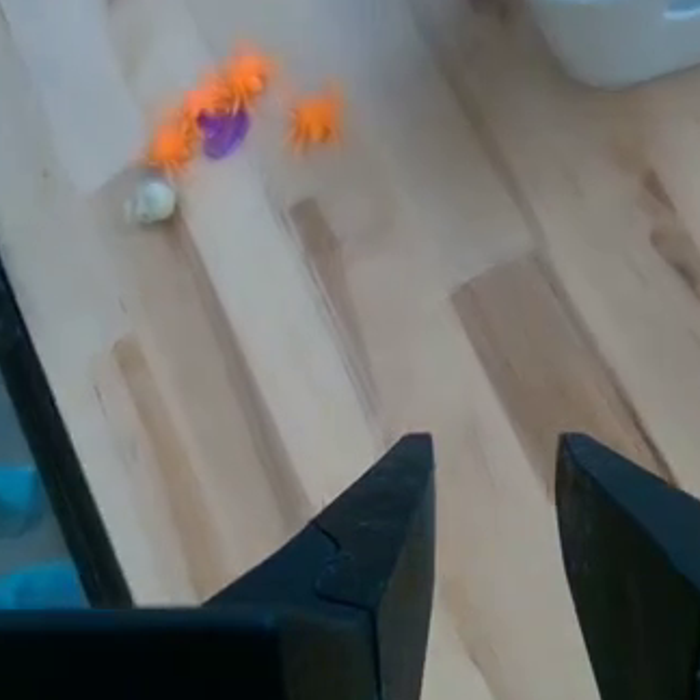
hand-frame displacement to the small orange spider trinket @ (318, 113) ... left by 6 cm, up by 4 cm and forward by 21 cm
